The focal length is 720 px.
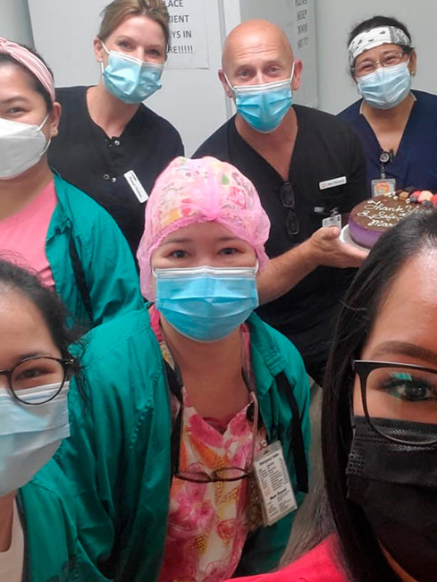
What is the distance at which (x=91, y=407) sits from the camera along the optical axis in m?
1.23

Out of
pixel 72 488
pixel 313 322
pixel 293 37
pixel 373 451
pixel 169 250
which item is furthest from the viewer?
pixel 293 37

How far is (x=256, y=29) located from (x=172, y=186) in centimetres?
89

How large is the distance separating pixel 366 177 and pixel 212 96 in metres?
0.99

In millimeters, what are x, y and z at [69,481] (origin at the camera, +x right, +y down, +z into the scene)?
(-236, 301, 1164)

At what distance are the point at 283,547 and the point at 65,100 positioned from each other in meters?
1.42

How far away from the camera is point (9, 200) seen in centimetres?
162

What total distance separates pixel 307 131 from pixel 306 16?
5.03 feet

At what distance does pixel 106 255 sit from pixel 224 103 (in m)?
1.52

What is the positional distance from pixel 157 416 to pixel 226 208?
0.40m

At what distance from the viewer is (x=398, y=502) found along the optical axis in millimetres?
736

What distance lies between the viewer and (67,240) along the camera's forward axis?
1.57m

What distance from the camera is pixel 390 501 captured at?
2.43 ft

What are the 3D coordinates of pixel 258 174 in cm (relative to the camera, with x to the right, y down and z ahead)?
(11, -33, 200)

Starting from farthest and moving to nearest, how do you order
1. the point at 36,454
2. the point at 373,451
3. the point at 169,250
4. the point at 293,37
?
the point at 293,37 → the point at 169,250 → the point at 36,454 → the point at 373,451

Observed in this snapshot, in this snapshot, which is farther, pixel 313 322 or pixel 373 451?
pixel 313 322

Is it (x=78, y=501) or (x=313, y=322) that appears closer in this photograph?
(x=78, y=501)

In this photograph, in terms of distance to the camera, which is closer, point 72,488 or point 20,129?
point 72,488

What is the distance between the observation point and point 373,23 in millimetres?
2356

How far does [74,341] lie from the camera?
1063 mm

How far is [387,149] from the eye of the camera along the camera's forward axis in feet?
7.55

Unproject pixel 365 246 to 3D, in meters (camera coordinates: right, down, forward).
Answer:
(0.34, -0.10, 1.64)

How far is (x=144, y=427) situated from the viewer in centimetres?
128
